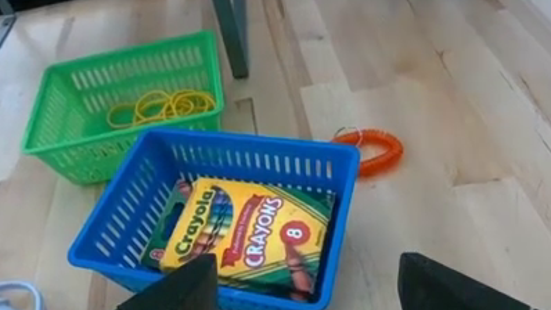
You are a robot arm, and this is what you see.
Which way should the green basket near (94, 83) be pushed to move it toward the nearest side edge of the photo, right or left?
left

Which half of the picture (left or right) would you mask so that the part of the blue basket near (175, 154) stays visible?
right

